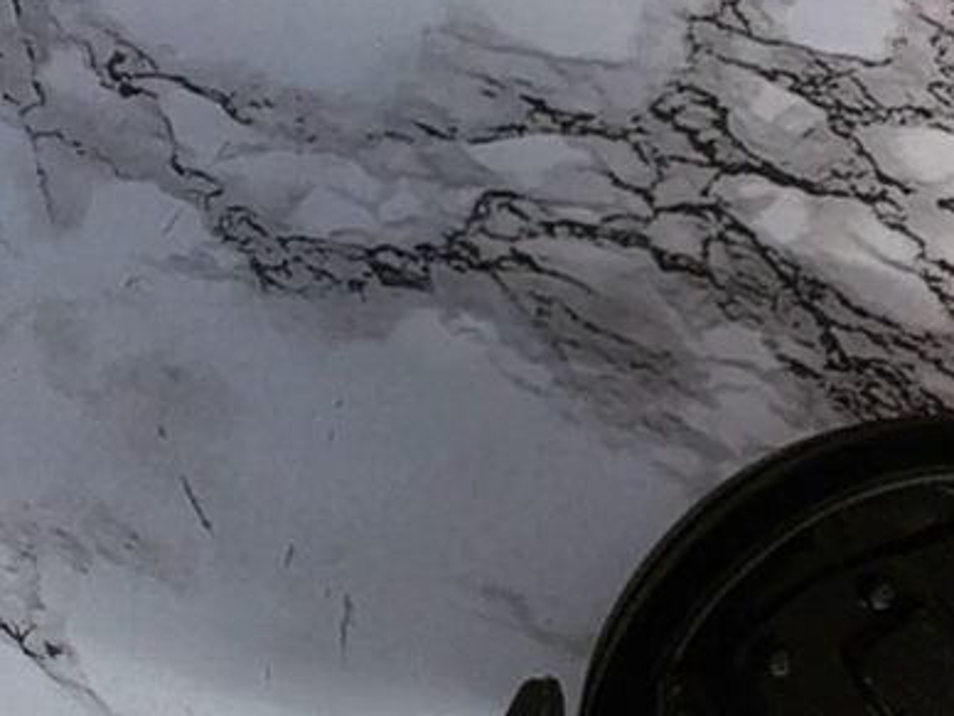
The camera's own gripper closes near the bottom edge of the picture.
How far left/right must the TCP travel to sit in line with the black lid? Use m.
right: 0.046 metres
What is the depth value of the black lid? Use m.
approx. 0.107 metres
